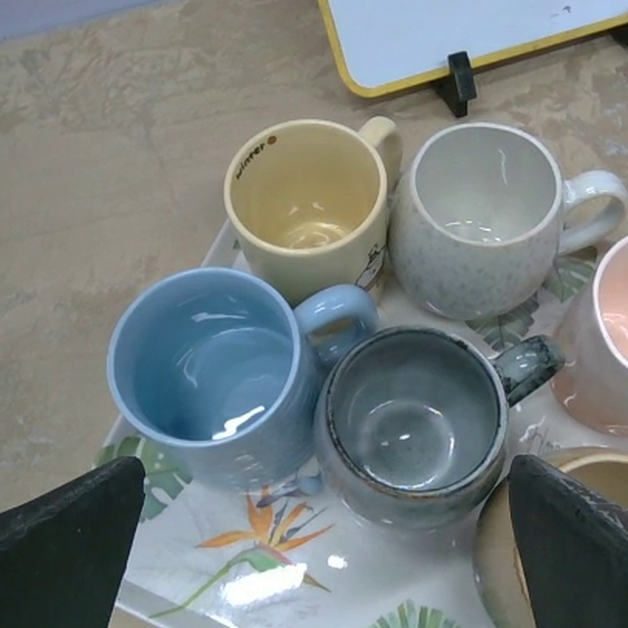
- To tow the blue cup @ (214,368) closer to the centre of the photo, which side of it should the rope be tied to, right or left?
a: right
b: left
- a
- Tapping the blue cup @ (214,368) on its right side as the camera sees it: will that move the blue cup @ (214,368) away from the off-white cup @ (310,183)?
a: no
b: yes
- b
